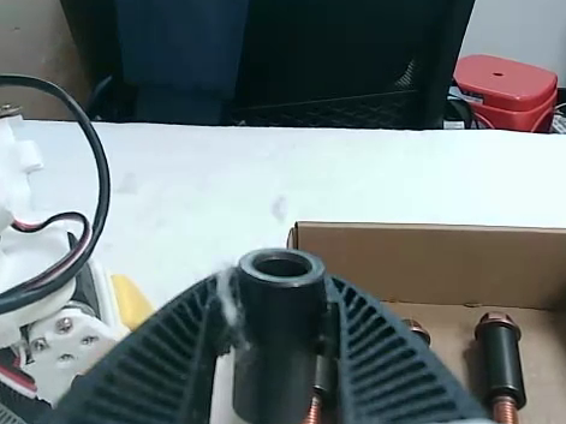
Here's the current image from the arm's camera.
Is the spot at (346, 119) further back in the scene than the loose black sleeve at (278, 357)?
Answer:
Yes.
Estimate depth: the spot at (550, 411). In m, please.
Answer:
Around 0.224 m.
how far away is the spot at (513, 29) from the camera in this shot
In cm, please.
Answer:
Around 149.7 cm.
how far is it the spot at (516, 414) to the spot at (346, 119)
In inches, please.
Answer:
Around 18.4 in.
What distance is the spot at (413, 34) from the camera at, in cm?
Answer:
Around 56.1 cm.
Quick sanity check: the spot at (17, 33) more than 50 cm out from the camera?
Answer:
Yes.
